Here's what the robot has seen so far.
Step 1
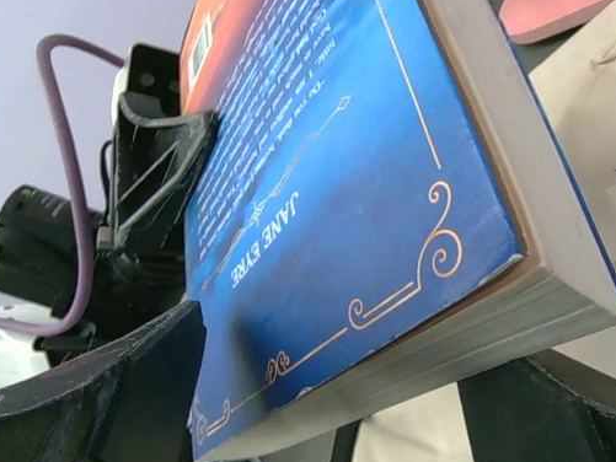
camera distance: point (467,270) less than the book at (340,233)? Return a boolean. true
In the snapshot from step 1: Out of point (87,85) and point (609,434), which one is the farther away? point (87,85)
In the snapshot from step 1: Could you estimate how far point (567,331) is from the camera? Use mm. 83 millimetres
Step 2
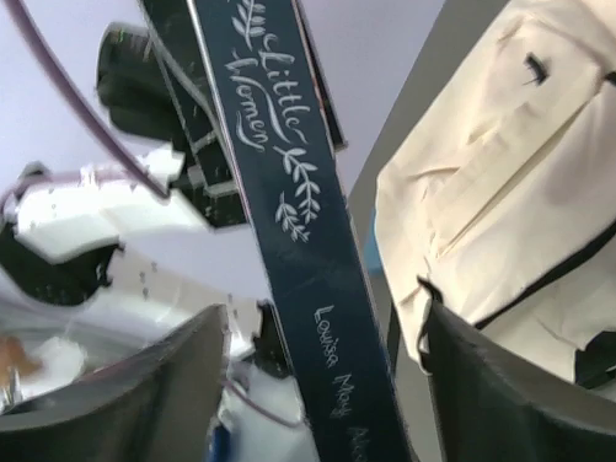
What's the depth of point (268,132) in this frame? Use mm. 104 millimetres
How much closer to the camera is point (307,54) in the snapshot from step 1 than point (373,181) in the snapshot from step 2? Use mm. 674 millimetres
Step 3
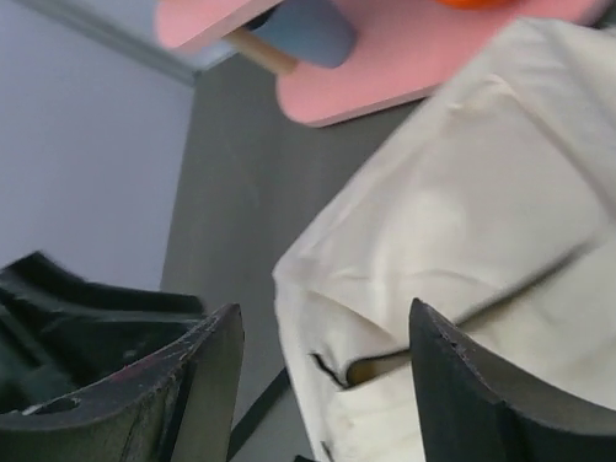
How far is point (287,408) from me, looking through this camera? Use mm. 500 millimetres
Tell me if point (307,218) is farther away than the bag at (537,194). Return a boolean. true
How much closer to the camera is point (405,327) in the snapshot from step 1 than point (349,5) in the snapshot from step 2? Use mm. 734 millimetres
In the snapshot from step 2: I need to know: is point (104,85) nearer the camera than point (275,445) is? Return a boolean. true
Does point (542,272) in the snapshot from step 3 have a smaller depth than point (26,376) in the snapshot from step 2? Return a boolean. true
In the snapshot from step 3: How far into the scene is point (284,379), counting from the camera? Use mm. 511 millimetres
